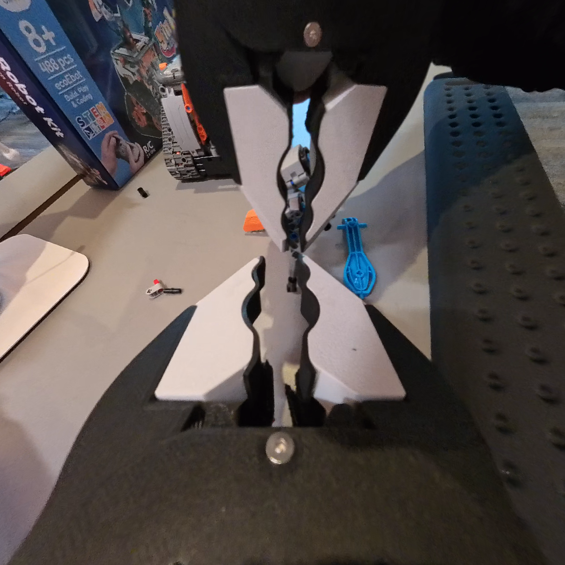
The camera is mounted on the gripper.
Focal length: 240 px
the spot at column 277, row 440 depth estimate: 2.0 inches
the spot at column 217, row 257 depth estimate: 9.7 inches
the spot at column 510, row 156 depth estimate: 9.5 inches
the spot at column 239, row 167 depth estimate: 4.5 inches
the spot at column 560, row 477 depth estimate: 4.4 inches
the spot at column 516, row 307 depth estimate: 6.2 inches
